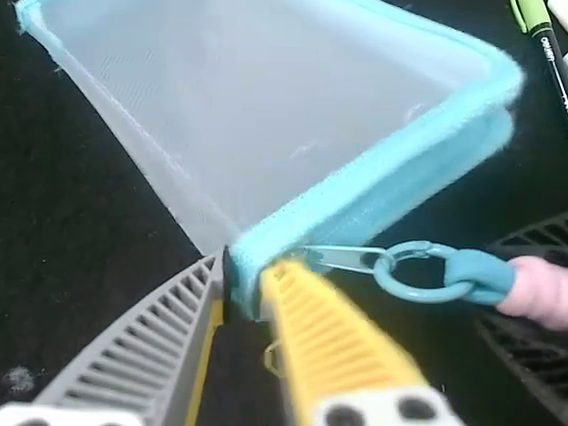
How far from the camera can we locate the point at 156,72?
0.752 feet

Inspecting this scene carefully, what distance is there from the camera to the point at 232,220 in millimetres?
197

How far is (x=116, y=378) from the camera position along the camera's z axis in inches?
3.27

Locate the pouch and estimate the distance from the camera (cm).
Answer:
(267, 117), 21.7 cm

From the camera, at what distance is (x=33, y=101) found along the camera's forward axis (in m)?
0.248

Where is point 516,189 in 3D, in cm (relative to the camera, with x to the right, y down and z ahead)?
(11.7, -1.2, 23.2)

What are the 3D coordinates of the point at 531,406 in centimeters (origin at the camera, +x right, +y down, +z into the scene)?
(10.2, 7.9, 19.1)

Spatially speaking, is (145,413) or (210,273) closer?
(145,413)

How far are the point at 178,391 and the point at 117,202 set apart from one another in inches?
6.17

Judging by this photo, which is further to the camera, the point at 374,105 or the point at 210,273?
the point at 374,105

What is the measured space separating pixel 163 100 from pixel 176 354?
0.520 ft

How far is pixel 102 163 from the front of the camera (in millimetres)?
234

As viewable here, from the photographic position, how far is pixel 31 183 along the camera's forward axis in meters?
0.229

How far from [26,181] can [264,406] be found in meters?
0.160

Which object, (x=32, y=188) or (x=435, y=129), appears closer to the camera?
(x=435, y=129)

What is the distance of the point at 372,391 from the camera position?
0.080 meters

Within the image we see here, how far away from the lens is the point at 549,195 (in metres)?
0.231
